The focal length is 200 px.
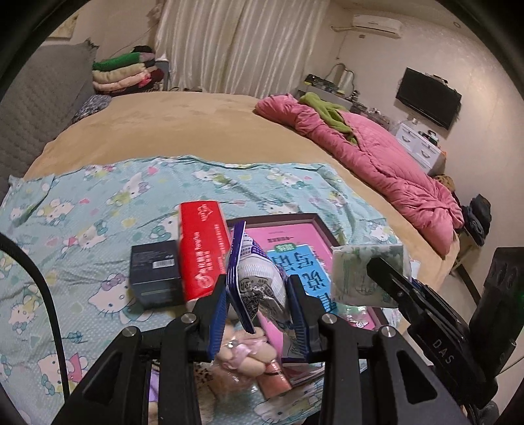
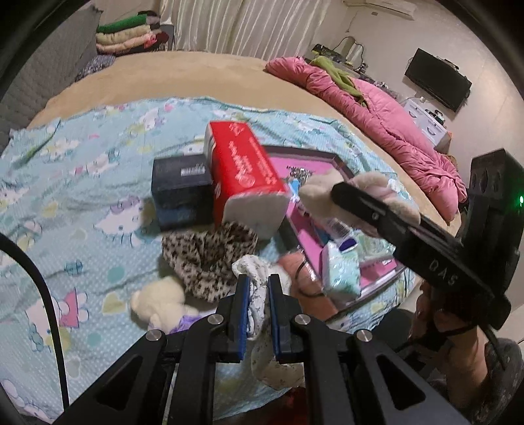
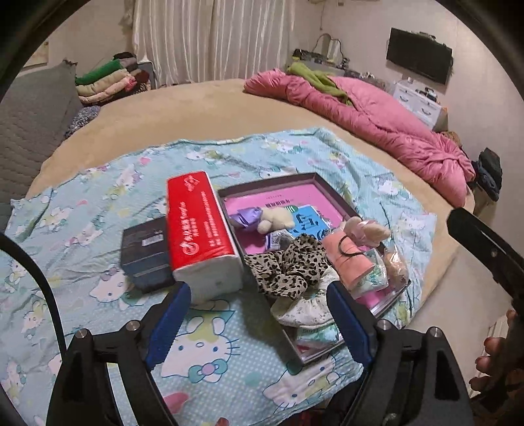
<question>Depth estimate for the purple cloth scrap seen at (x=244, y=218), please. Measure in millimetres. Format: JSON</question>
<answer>{"value_mm": 288}</answer>
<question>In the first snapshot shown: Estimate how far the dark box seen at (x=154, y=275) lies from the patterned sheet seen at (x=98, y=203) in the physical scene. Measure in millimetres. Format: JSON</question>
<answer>{"value_mm": 291}</answer>
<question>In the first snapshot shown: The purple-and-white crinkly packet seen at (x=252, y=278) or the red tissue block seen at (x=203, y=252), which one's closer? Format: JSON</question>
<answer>{"value": "purple-and-white crinkly packet"}</answer>
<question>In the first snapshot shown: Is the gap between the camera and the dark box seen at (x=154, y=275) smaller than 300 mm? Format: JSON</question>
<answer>{"value": true}</answer>
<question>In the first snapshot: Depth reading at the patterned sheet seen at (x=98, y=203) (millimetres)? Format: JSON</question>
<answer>{"value_mm": 352}</answer>
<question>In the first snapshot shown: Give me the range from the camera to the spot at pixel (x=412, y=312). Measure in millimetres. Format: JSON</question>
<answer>{"value_mm": 94}</answer>
